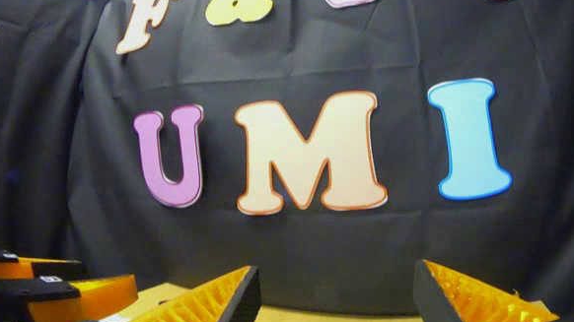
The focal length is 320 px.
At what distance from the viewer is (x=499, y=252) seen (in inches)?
23.89

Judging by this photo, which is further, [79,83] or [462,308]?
[79,83]

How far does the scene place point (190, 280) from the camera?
0.879 m

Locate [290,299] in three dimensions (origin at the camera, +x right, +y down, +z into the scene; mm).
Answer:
(-3, 424, 782)

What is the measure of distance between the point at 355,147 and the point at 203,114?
1.423 feet

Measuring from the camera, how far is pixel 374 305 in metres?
0.707

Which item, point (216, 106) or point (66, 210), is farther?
point (66, 210)

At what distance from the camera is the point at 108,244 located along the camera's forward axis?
961 millimetres

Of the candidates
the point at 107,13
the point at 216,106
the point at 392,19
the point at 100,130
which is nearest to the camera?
the point at 392,19

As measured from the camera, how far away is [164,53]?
95.8 cm

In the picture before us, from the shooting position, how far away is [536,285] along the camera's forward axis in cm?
59.5

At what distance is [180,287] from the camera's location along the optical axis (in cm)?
89.9

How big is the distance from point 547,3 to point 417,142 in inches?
24.41

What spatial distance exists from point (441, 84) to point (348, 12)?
1.157 ft

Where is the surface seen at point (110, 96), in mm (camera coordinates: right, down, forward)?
(-653, -243, 1016)

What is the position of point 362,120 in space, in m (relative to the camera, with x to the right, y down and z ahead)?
(0.181, -0.109, 0.743)

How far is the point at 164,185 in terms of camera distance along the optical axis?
887mm

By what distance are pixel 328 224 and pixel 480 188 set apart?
0.373 m

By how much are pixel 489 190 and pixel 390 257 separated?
0.295m

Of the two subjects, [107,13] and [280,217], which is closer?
[280,217]

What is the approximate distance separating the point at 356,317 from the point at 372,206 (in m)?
0.341

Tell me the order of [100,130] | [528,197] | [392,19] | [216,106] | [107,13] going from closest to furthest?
[528,197]
[392,19]
[216,106]
[100,130]
[107,13]

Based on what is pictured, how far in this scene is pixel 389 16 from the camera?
0.742m
